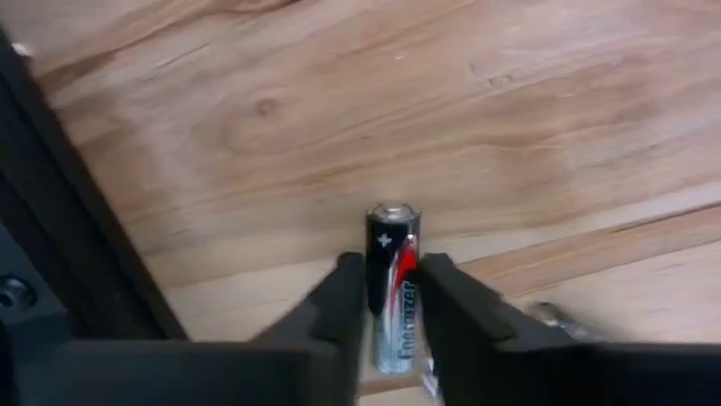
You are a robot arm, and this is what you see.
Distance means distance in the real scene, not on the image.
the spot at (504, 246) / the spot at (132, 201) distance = 100 mm
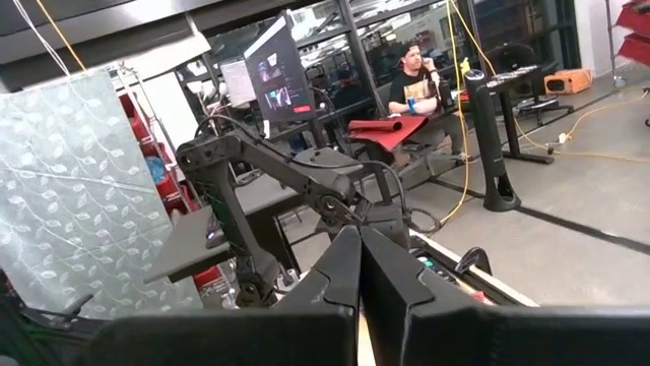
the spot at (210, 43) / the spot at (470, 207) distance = 2891 mm
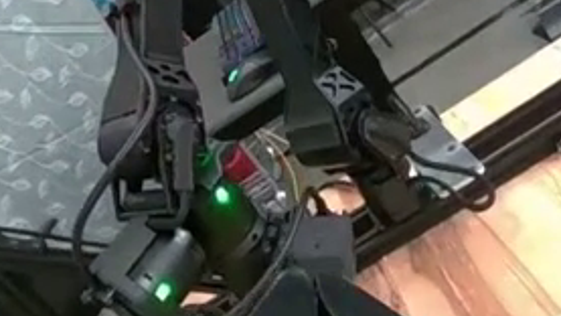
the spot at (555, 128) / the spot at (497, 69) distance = 2081 mm
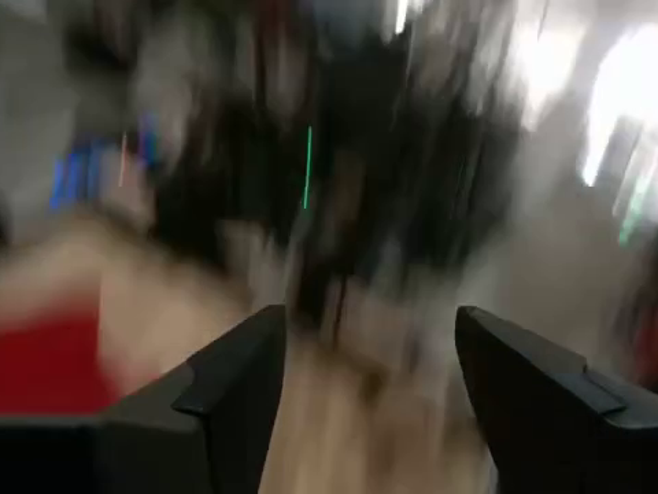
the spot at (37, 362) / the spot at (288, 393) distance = 313 mm
